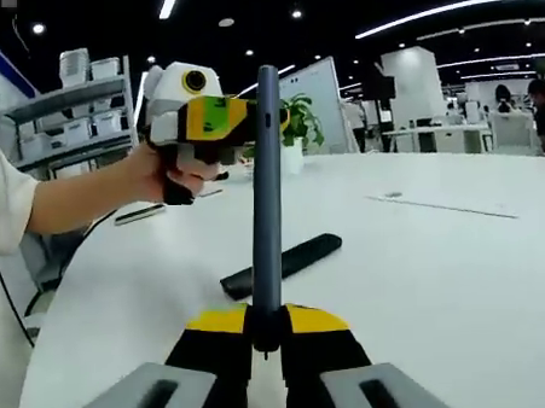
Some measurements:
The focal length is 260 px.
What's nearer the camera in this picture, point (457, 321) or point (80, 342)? point (457, 321)
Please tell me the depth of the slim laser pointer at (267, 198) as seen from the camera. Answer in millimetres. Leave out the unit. 126
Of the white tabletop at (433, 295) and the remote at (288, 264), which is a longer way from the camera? remote
